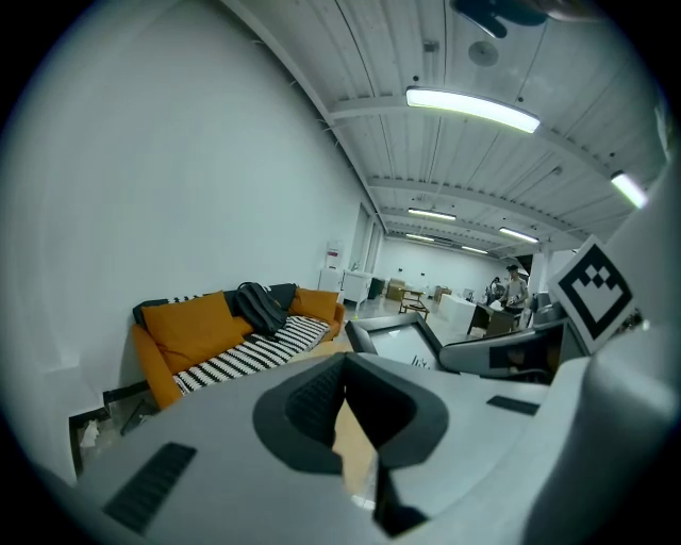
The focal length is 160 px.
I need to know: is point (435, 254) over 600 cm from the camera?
No.

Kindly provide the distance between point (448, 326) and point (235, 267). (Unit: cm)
436

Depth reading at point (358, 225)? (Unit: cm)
394

